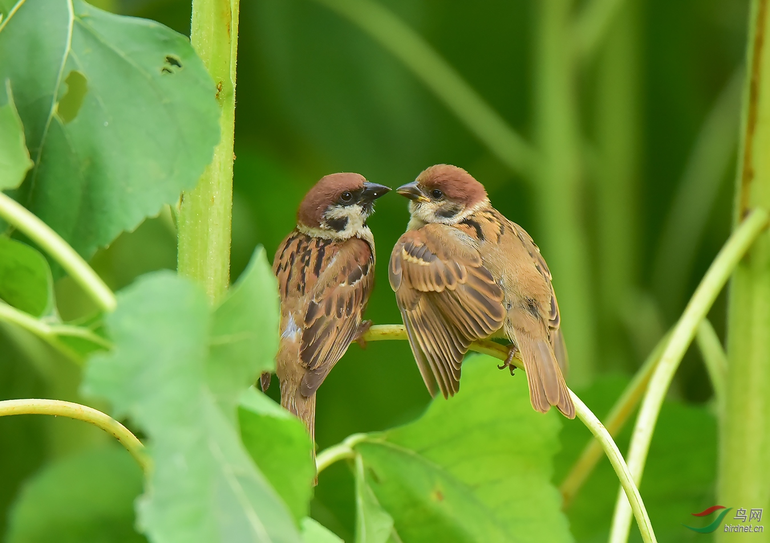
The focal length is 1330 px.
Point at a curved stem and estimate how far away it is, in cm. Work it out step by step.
Pixel: (580, 412)
Endpoints: (363, 338), (637, 488)
Apparent size = sqrt((637 - 363)^2 + (488 - 338)^2) = 312 px
Physical size ≈ 12.5 cm
Depth = focal length * physical size / apparent size = 1330 * 12.5 / 312 = 53.3 cm
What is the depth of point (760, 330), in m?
0.643
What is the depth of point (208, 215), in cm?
53.3
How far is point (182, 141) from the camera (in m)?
0.518
